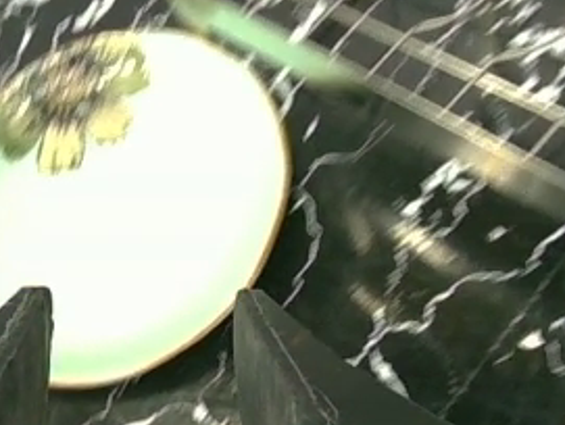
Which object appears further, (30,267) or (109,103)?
(109,103)

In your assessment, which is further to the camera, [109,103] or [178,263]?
[109,103]

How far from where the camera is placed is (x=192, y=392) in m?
0.367

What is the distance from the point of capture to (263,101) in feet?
1.317

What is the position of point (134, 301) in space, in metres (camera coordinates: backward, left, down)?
(-0.385, 0.071, 0.042)

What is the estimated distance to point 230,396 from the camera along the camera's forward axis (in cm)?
36.2

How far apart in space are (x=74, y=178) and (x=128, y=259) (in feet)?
0.202

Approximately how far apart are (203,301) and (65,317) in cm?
7.2

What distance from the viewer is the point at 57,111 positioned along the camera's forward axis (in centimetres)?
44.4

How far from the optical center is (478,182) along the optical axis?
38.3 centimetres

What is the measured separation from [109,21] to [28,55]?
0.180ft

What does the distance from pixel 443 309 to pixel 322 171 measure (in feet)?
0.290

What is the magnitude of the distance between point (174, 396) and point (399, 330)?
0.103 metres

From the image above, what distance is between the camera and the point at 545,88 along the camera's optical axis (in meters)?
0.398

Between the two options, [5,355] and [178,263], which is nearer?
[5,355]

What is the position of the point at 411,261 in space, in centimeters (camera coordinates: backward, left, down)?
(-37.3, -5.5, 2.1)

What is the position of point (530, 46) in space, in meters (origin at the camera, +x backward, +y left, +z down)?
(-0.410, -0.116, -0.079)

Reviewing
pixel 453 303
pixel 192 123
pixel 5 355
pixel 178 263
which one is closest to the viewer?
pixel 5 355

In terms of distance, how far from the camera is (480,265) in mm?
366

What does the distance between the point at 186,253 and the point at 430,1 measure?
182 millimetres

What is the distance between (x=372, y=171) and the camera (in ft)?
1.303

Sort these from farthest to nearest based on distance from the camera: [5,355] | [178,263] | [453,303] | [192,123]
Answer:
[192,123] → [178,263] → [453,303] → [5,355]

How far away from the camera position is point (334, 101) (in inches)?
16.54
